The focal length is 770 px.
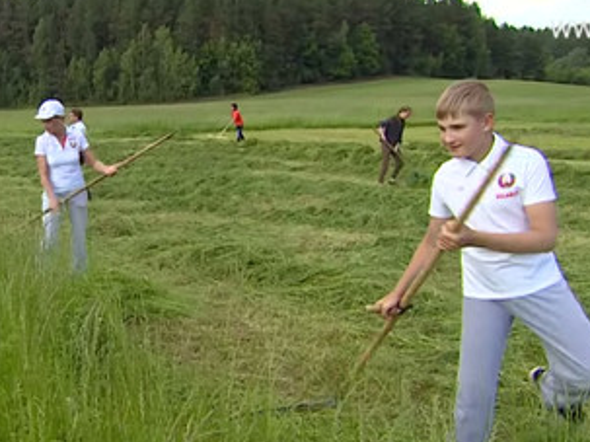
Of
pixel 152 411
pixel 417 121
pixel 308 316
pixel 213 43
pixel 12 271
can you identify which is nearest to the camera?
pixel 152 411

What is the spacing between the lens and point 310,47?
74892 mm

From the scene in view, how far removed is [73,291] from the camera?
439cm

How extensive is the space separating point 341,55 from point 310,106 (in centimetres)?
2764

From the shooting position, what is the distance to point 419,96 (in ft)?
189

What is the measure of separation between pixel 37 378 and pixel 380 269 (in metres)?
4.71

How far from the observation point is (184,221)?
10130 millimetres

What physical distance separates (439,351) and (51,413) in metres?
2.98

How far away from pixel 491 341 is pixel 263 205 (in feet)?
27.2

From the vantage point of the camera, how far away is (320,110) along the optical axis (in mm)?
44167

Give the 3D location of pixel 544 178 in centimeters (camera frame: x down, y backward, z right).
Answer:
(-16, -293, 89)

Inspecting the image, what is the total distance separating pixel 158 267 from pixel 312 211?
12.2 ft

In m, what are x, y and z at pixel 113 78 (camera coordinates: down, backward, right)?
(-13.25, -70.09, -16.80)

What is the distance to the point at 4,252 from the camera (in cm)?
447

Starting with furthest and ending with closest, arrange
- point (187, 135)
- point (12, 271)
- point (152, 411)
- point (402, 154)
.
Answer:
point (187, 135) → point (402, 154) → point (12, 271) → point (152, 411)

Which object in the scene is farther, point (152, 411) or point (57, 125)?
point (57, 125)

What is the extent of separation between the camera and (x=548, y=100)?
49448 millimetres

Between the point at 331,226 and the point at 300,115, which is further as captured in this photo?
the point at 300,115

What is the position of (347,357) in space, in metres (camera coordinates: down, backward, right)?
(0.80, -4.66, 0.30)

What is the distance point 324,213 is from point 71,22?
69584mm

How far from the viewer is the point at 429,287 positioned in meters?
6.40

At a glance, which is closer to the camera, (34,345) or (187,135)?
(34,345)

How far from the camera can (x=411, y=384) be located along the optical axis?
14.5ft
